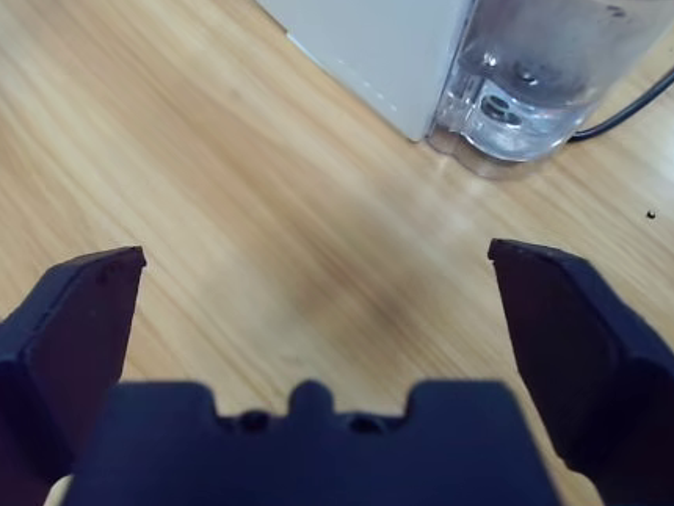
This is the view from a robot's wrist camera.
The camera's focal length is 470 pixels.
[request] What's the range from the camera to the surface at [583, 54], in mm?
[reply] 193 mm
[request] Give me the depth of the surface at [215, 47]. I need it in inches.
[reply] 13.1 in
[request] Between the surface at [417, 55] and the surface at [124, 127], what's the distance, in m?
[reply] 0.199 m
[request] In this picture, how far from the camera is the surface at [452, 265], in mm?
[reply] 287 mm
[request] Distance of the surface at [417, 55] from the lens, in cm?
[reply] 24.5 cm
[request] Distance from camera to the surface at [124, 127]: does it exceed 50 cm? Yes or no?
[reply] no
